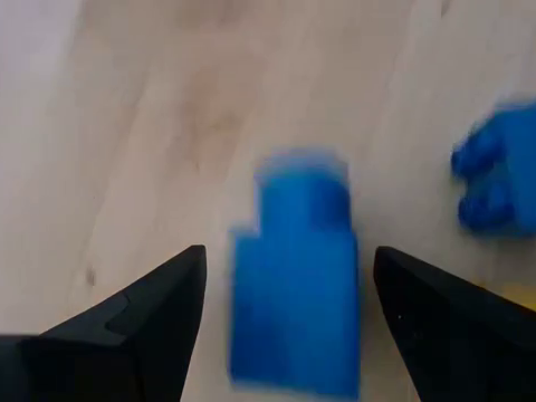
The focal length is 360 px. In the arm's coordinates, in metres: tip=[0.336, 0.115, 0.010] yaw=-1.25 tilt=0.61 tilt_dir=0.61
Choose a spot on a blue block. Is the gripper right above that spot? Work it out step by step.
Blue block: pixel (295, 280)
Spot straight below the gripper: (290, 267)
Error right in the image ~ 0.003 m
Error up in the image ~ -0.004 m
Image right, in the arm's axes = (cos(yaw), sin(yaw)) = (cos(-1.25), sin(-1.25)) = (0.315, -0.949)
Image up, in the arm's axes = (-sin(yaw), cos(yaw)) = (0.949, 0.315)
Move = error right * image right + error up * image up = 0.003 * (0.315, -0.949) + (-0.004) * (0.949, 0.315) = (-0.003, -0.004) m
Goal = tip + move = (0.336, 0.115) + (-0.003, -0.004) = (0.333, 0.111) m
Length of the move = sqrt((-0.003)**2 + (-0.004)**2) = 0.005 m
Lined up (within 0.02 m)? 0.005 < 0.02, so yes
